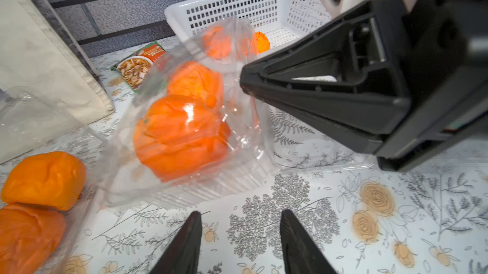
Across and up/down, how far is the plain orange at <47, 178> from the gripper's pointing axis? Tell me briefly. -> Move the gripper 20.2 centimeters left and 5.8 centimeters down.
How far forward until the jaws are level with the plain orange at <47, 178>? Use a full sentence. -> Along where the gripper points, the separation between its tips and the plain orange at <47, 178> is 8.2 centimeters.
